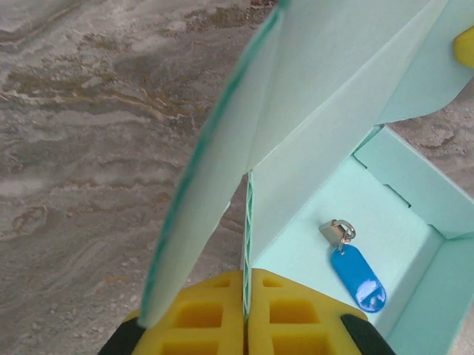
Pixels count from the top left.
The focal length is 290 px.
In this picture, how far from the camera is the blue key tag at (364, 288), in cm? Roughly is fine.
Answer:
Looks like 19 cm.
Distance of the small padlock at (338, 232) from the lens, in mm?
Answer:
Looks like 202 mm.
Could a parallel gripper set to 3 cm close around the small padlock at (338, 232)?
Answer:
yep
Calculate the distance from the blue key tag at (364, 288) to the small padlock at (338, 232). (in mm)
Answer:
roughly 40 mm
